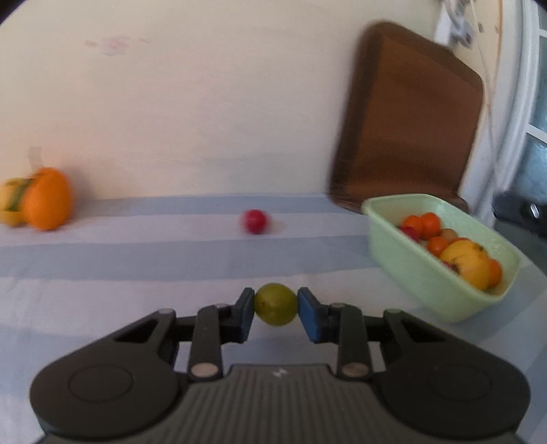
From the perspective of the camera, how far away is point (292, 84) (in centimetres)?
30.3

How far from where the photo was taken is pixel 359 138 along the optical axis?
0.36 meters

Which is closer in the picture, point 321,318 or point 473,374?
point 473,374

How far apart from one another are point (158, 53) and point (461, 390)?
373 mm

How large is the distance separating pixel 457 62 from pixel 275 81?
1.165 feet

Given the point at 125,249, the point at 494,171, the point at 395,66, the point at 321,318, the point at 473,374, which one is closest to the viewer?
the point at 473,374

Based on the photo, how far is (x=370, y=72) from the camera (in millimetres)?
292

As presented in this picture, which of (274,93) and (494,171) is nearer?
(274,93)

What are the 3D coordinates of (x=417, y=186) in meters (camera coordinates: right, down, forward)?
(0.276, -0.095, 0.453)

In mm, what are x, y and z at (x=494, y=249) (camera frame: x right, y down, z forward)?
(278, 21, 241)

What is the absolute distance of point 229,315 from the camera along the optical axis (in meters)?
0.11

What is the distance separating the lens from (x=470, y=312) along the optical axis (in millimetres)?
173

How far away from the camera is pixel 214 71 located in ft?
0.87

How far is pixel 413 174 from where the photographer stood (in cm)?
43.2

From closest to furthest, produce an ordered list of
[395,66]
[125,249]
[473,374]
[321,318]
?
[473,374], [321,318], [125,249], [395,66]

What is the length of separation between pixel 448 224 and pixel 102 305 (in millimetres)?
410

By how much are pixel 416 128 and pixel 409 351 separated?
0.43m

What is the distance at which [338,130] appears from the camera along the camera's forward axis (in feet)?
1.19

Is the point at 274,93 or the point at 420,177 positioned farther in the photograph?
the point at 420,177

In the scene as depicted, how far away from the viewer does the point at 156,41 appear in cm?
21.6

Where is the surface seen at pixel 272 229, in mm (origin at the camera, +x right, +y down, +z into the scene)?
(-8, -5, 293)

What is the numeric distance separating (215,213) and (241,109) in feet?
0.47

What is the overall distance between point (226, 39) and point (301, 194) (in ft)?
0.85
